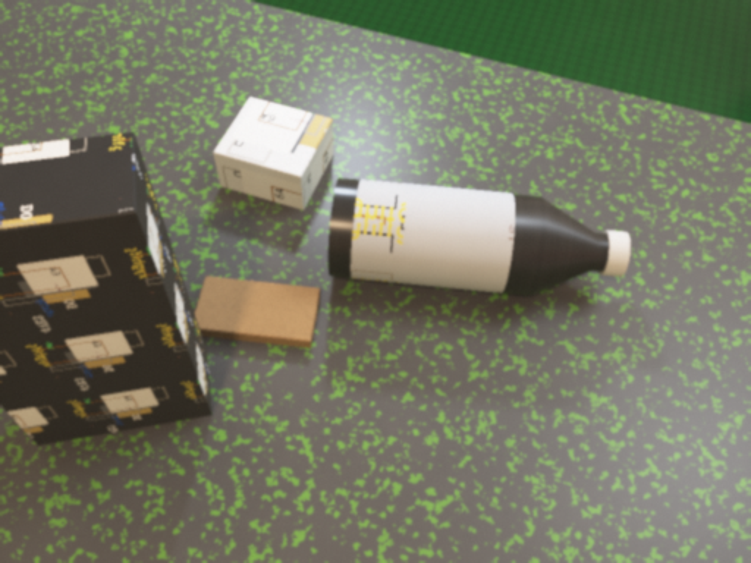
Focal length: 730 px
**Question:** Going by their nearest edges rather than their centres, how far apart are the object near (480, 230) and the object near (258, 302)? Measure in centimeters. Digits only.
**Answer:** 1.1

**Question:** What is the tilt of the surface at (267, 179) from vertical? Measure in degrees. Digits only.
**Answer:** 0

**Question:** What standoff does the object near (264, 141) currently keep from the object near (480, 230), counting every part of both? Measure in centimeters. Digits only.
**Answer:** 3.0

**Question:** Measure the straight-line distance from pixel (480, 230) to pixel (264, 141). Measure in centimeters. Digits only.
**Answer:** 17.9

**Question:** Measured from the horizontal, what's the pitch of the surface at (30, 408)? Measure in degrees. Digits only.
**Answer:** 90

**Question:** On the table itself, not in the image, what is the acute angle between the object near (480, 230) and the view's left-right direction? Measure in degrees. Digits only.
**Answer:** 6

